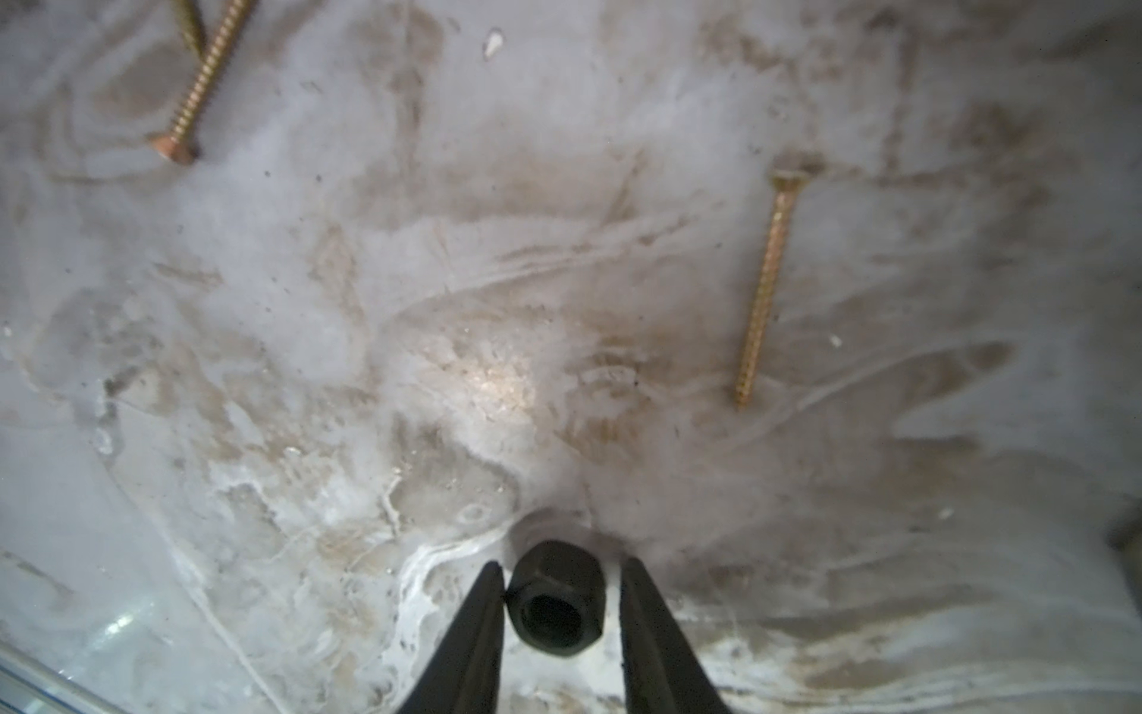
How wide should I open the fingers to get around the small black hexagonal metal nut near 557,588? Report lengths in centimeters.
About 2.2 centimeters, judging by the image.

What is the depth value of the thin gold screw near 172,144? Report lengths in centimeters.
The thin gold screw near 172,144 sits about 8.1 centimeters away.

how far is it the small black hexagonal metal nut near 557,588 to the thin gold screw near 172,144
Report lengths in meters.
0.117 meters or so.

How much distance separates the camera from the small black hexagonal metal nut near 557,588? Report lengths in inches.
I'd estimate 3.4 inches.

